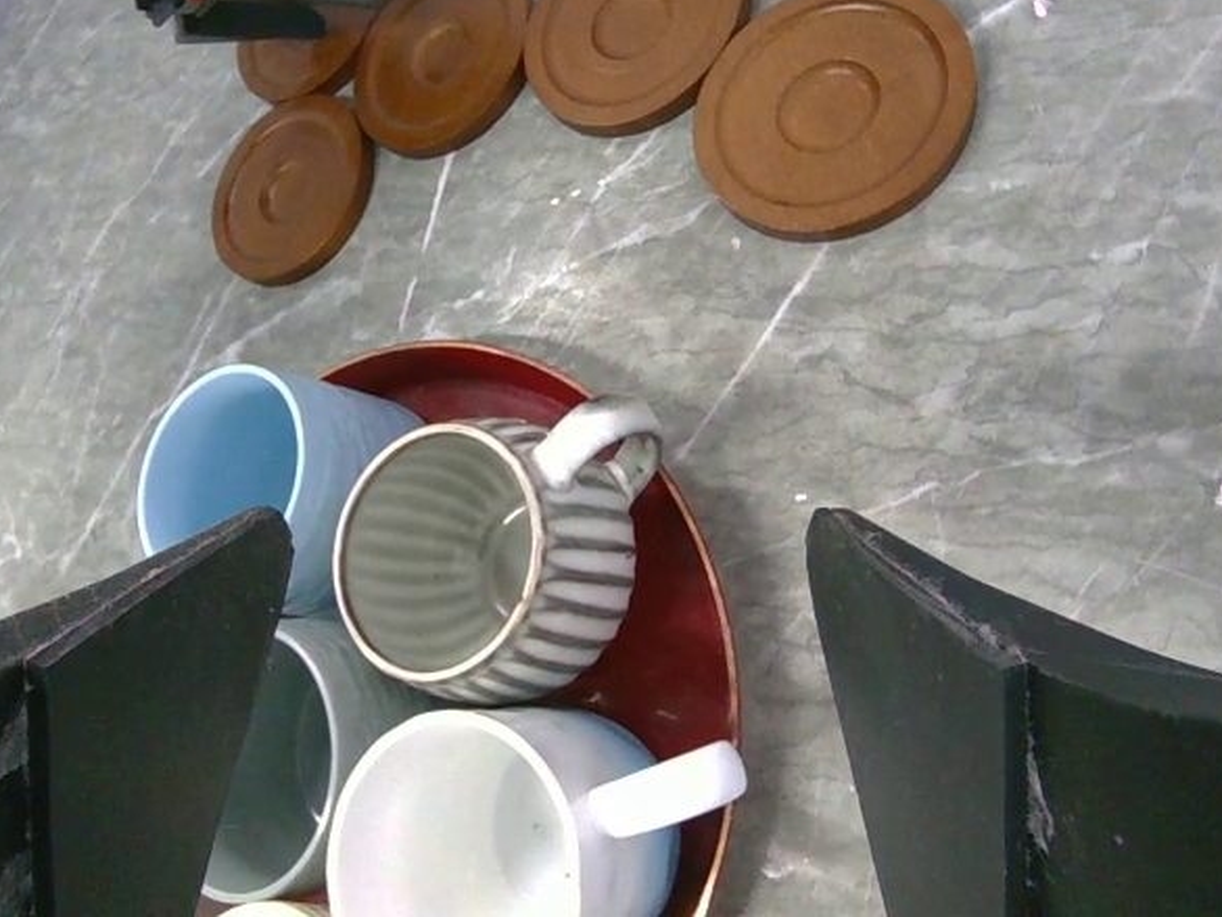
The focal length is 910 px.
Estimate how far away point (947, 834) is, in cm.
9.4
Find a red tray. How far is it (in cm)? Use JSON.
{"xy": [659, 682], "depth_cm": 33.5}
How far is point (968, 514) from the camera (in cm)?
30.4
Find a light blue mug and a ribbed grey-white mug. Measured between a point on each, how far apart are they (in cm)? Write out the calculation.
Light blue mug: pixel (266, 437), depth ≈ 38.5 cm
Ribbed grey-white mug: pixel (487, 552), depth ≈ 36.7 cm
Offset across the image ≈ 10.6 cm
Depth offset = 38.5 - 36.7 = 1.8 cm
Straight-line distance = √(offset across the image² + depth offset²) = √(10.6² + 1.8²) = 10.8 cm
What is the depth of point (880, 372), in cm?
32.9
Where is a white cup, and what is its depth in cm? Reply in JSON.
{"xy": [510, 811], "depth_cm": 31.8}
